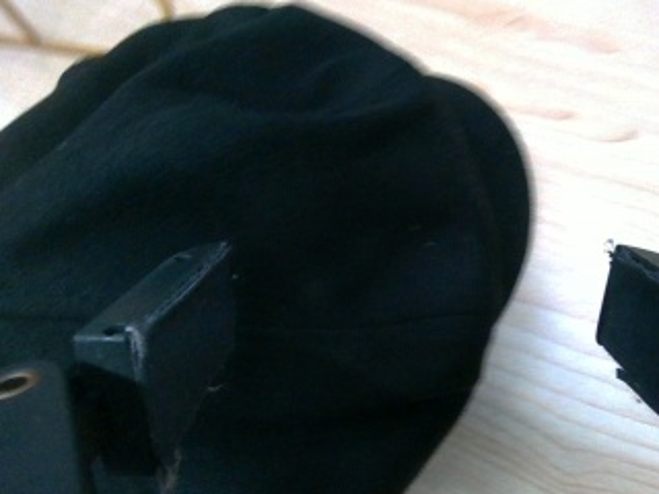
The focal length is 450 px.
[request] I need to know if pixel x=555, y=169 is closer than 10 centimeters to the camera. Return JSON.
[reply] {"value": false}
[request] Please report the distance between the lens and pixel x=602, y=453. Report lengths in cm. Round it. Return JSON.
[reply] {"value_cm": 16}
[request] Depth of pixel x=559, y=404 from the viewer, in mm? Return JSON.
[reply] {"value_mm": 170}
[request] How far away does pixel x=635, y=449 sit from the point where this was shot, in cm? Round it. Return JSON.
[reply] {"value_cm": 16}
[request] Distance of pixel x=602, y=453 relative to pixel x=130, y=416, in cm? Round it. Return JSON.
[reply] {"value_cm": 17}
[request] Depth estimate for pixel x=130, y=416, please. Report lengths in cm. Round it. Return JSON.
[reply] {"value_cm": 7}
